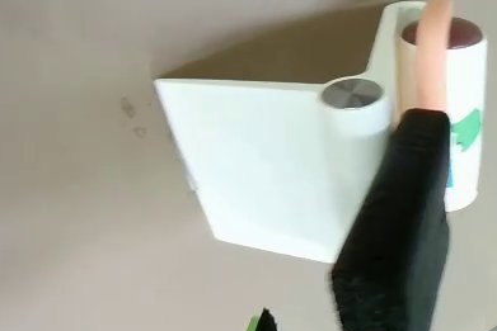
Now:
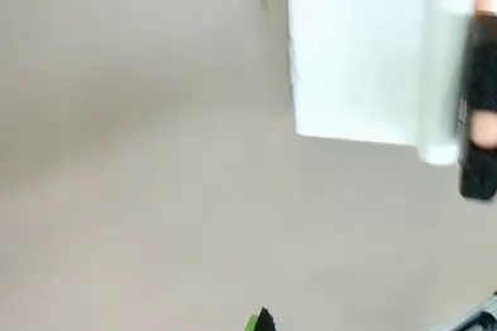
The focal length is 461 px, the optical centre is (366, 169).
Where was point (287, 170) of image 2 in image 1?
[213, 270]
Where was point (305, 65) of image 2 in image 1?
[199, 170]
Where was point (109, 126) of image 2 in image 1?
[1, 260]
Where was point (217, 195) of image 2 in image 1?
[138, 304]
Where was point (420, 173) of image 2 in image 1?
hidden
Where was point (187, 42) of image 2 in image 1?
[50, 169]
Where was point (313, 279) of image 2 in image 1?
out of view
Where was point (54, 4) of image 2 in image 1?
out of view
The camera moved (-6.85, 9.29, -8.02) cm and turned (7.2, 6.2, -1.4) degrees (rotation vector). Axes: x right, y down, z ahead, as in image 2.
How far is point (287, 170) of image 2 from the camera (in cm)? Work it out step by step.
In image 1: (213, 270)
Lens distortion: too large to triangulate
Depth ~ 33.1 cm
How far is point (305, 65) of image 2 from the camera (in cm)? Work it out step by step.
In image 1: (199, 170)
Lens distortion: too large to triangulate
Depth ~ 29.1 cm
